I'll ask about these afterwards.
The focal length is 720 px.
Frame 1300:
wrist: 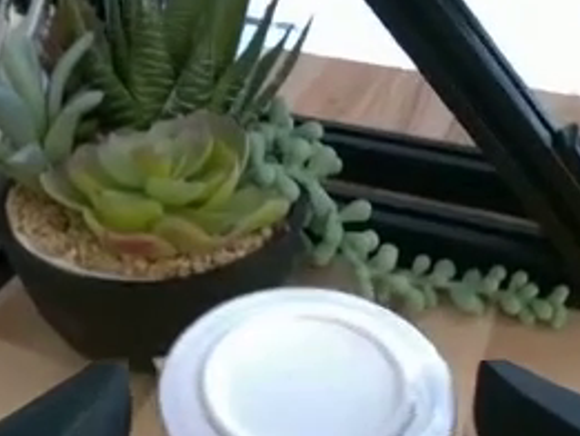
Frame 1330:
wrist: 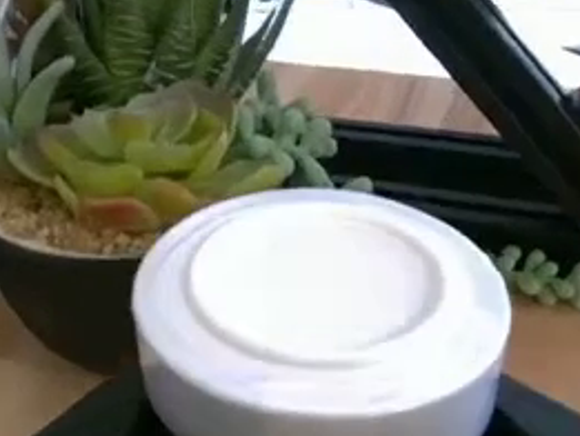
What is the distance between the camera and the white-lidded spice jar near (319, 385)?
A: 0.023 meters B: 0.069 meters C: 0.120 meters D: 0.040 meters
B: 0.069 meters
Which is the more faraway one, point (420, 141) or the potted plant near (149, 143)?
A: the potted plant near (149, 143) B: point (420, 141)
B: point (420, 141)
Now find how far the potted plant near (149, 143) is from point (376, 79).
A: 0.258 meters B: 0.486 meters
A: 0.258 meters
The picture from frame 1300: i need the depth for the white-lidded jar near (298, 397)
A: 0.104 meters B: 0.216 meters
A: 0.104 meters
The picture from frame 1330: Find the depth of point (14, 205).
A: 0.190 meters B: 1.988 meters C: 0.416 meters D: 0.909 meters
A: 0.190 meters
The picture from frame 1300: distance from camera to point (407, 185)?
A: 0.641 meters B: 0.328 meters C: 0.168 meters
B: 0.328 meters
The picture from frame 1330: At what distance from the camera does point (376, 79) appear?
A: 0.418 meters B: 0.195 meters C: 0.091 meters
A: 0.418 meters
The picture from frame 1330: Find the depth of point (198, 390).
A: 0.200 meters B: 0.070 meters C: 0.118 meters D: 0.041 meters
B: 0.070 meters
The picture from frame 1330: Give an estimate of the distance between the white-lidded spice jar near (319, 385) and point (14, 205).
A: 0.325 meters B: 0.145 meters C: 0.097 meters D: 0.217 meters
B: 0.145 meters
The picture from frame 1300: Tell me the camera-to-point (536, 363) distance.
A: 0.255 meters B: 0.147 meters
A: 0.255 meters
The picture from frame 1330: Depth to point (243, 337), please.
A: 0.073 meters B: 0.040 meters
A: 0.073 meters
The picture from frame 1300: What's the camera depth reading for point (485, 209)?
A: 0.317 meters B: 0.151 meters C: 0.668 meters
A: 0.317 meters
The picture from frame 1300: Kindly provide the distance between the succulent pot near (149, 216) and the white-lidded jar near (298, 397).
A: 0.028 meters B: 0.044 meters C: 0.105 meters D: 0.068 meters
C: 0.105 meters
